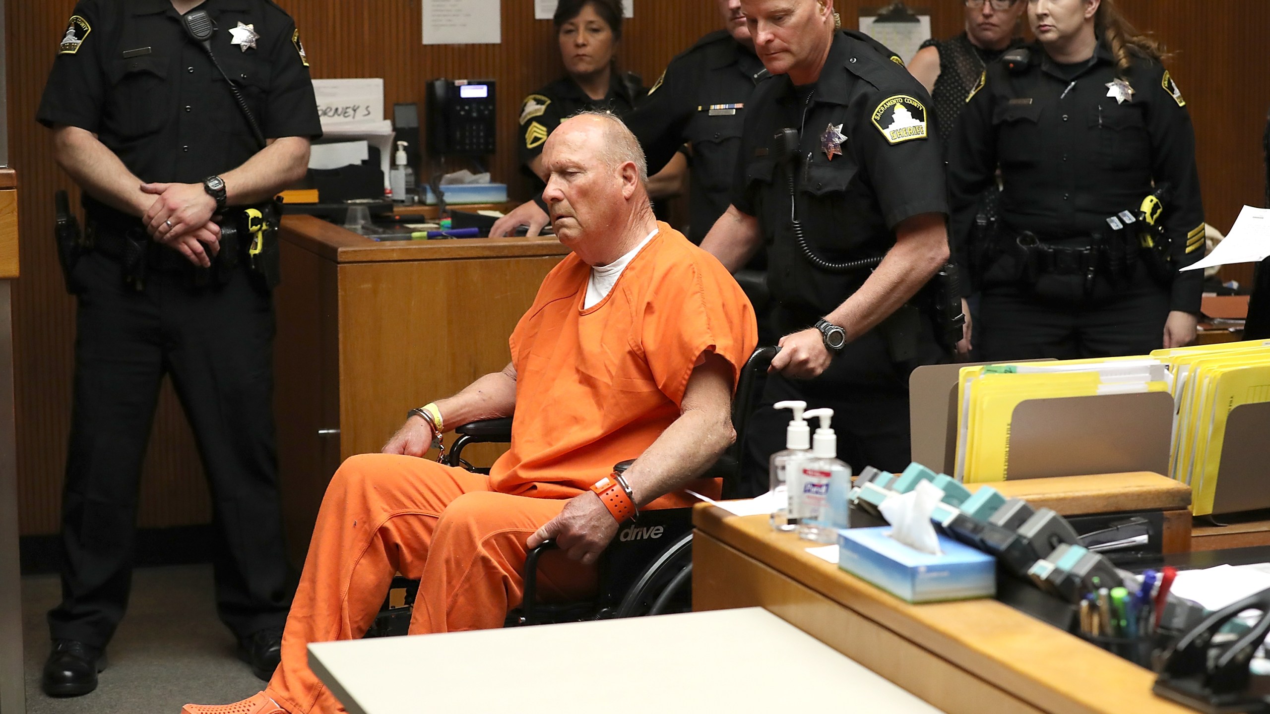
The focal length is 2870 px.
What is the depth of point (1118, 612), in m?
3.83
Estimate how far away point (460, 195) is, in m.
8.05
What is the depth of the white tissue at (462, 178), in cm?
811.5
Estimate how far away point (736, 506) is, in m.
5.27
